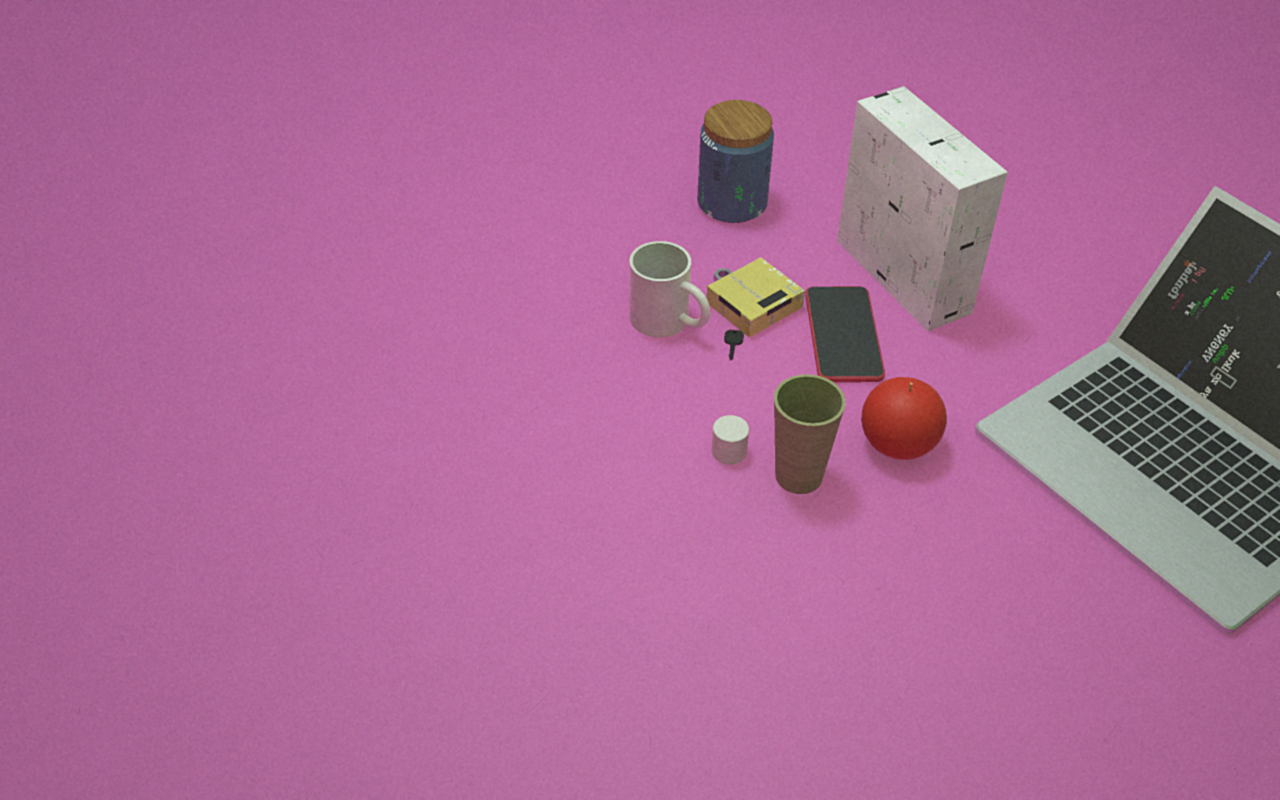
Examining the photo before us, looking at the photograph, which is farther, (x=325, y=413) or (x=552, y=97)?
(x=552, y=97)

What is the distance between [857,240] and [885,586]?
0.465 metres

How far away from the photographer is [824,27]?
1925mm

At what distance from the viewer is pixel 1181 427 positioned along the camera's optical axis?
137.6 centimetres

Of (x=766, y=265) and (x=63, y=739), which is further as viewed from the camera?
(x=766, y=265)

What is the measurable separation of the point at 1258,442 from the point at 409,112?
3.558 feet

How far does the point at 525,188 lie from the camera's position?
166.1 cm

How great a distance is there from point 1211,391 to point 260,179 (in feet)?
3.649

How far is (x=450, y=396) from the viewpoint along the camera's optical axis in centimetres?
141.5

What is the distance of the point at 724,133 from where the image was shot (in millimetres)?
1534

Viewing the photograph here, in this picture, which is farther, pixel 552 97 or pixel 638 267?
pixel 552 97

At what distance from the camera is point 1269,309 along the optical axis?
4.452 ft

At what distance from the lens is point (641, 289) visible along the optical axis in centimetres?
143.9

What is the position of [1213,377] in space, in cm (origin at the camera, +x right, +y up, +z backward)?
(58.3, 2.3, -139.0)

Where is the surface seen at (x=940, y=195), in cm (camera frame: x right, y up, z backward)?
(30.4, 20.7, -138.2)

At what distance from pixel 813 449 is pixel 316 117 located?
0.861 metres

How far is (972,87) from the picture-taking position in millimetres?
1823

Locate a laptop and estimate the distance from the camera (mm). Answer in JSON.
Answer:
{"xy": [1176, 420], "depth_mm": 1383}

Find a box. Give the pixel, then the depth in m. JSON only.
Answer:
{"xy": [919, 206], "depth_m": 1.422}
